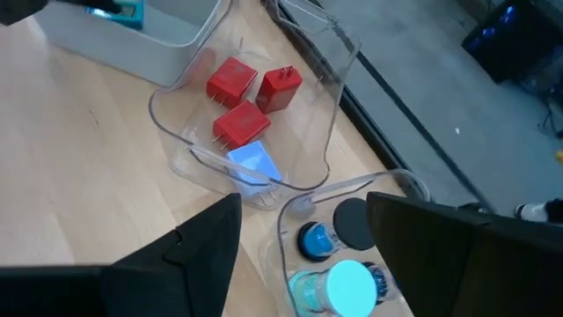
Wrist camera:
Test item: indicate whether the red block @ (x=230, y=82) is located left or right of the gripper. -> left
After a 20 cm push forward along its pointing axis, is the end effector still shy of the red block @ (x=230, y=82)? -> yes
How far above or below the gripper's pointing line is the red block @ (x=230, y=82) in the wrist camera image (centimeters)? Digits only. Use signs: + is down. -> -1.7
